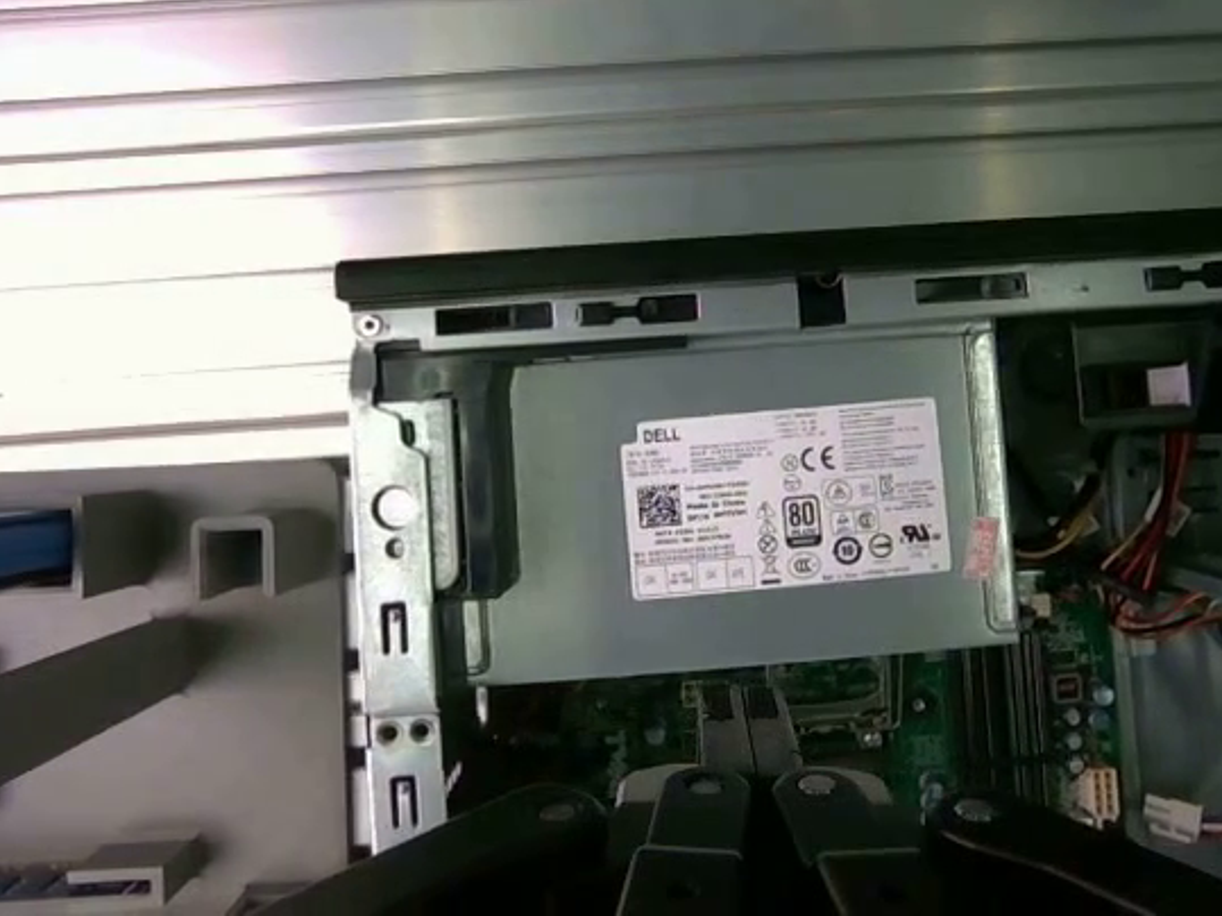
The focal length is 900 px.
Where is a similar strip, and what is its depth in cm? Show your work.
Position in the image: (3, 540)
Opposite edges: (14, 514), (18, 586)
Apparent size = √((18 − 14)² + (586 − 514)²) = 72 px
Real size ≈ 2.5 cm
Depth = focal length × real size / apparent size = 900 × 2.5 / 72 = 31.2 cm
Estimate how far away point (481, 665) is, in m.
0.212
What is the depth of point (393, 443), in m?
0.200
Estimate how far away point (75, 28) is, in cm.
37.7
